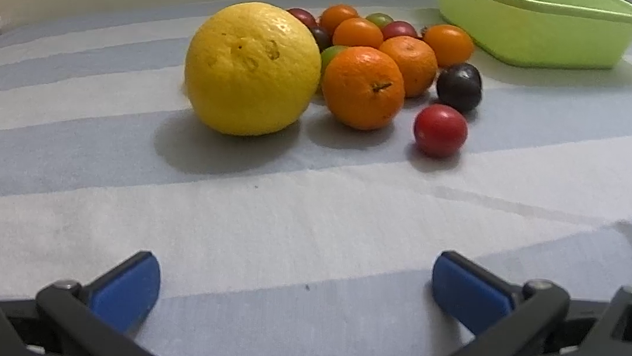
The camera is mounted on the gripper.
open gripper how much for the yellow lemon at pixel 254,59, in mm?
67 mm
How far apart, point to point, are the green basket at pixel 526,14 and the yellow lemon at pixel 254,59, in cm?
19.7 cm
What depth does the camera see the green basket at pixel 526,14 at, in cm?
26.4 cm
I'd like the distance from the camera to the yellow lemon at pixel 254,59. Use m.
0.196 m
